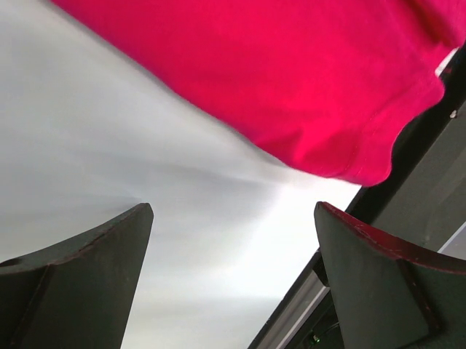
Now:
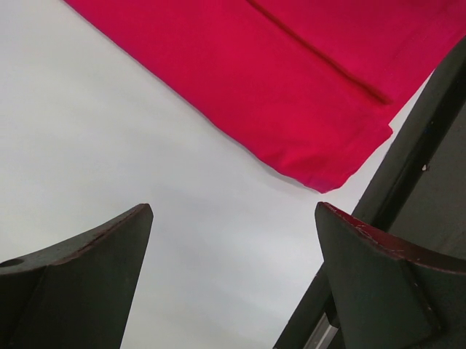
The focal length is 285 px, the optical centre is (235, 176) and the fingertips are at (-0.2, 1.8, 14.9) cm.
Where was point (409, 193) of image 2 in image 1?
[428, 147]
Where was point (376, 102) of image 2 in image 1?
[427, 41]
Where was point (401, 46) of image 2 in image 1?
out of view
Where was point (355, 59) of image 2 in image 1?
out of view
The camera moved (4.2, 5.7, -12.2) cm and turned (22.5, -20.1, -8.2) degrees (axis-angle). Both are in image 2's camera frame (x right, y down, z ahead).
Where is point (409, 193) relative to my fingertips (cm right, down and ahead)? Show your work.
Match in image 1: (428, 147)
Lens distortion: small
Corrected for the turn = (428, 147) rotated by (-22.5, 20.1, 8.2) degrees = (651, 329)
Shift in x = 651 - 409 = 242 px
Pixels from centre = 651 - 235 = 416 px
Depth = (focal length · move right - pixels from centre · move ahead) / shift = (285 · 4.2 - 416 · (-12.2)) / 242 = (1197 - (-5075.2)) / 242 = 6272.2 / 242 = 25.9 cm
Right of the camera = (x - centre x) · depth / focal length = (409 - 235) · 25.9 / 285 = 15.8 cm
Down from the camera = (y - centre y) · depth / focal length = (193 - 176) · 25.9 / 285 = 1.5 cm
Offset = (right, down, depth) - fingertips = (15.8, 1.5, 25.9) - (-0.2, 1.8, 14.9) = (16.0, -0.3, 11.0) cm
Would closing now pinch that exact spot? no
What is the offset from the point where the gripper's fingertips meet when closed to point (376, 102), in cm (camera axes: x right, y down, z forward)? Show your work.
Match in image 1: (427, 41)
Lens distortion: small
Corrected for the turn = (427, 41) rotated by (-22.5, 20.1, 8.2) degrees = (608, 180)
Shift in x = 608 - 376 = 232 px
Pixels from centre = 608 - 235 = 373 px
Depth = (focal length · move right - pixels from centre · move ahead) / shift = (285 · 4.2 - 373 · (-12.2)) / 232 = (1197 - (-4550.6)) / 232 = 5747.6 / 232 = 24.8 cm
Right of the camera ≈ 12.3 cm
Down from the camera ≈ -6.6 cm
Offset = (right, down, depth) - fingertips = (12.3, -6.6, 24.8) - (-0.2, 1.8, 14.9) = (12.5, -8.4, 9.9) cm
Would closing now pinch that exact spot? no
